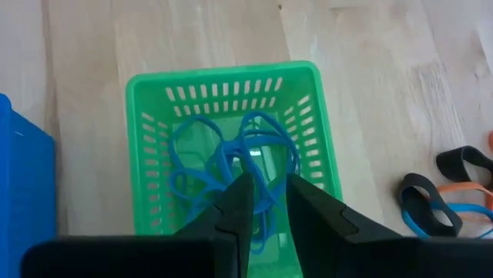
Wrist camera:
Q1. Quick one: lateral offset from the jaws to the green basket at 146,139 in millimetres?
A1. Left by 70 mm

Q2. how far forward along the approach axis is the green basket at 146,139 relative to the finger tips
Give it in millimetres.
A2. 41 mm

